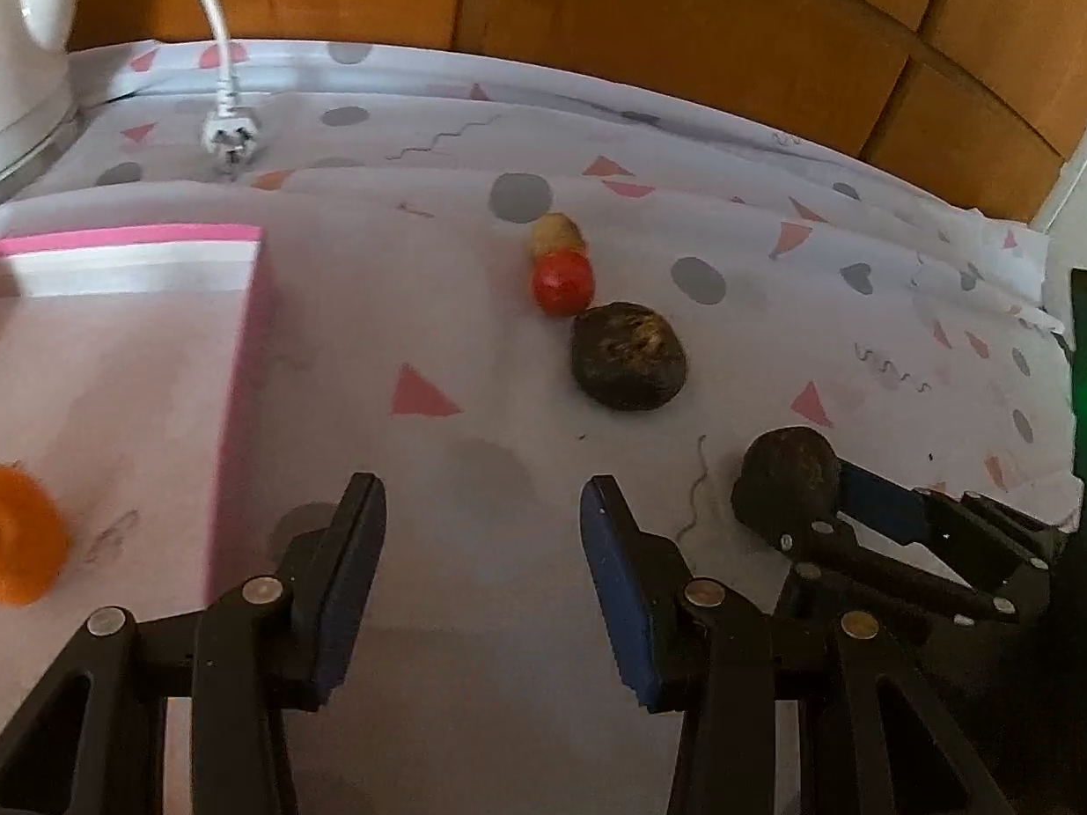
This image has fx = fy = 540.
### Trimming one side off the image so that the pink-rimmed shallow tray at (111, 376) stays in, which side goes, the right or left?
Right.

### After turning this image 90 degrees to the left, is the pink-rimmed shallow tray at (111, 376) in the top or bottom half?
Bottom.

